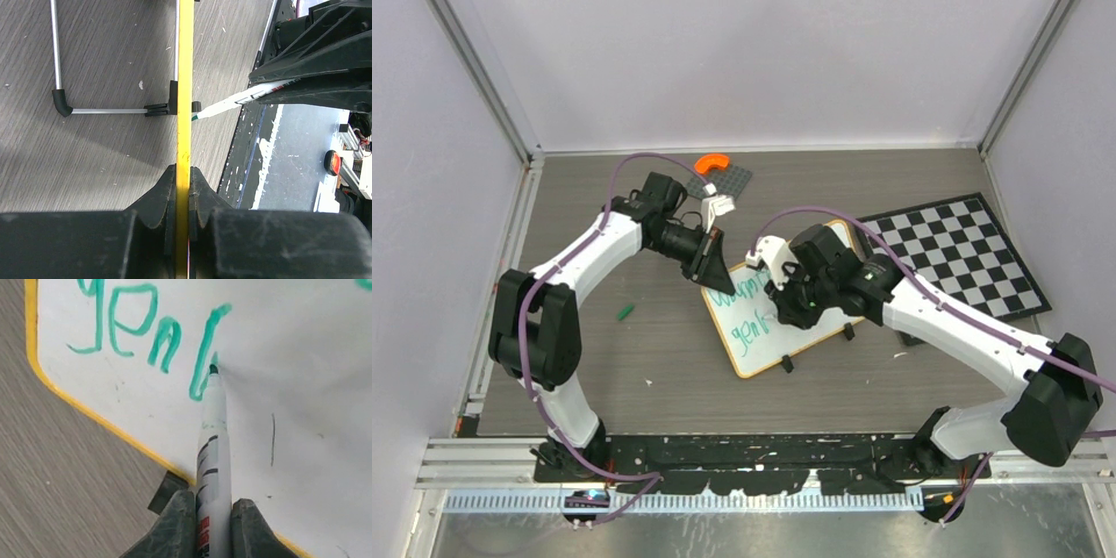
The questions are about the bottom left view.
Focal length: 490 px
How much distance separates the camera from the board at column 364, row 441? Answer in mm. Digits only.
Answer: 169
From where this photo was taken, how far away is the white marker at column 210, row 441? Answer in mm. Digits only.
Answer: 147
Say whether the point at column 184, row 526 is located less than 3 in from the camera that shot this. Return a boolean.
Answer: False
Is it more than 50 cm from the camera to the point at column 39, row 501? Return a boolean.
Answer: False
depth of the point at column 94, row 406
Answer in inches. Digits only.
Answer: 10
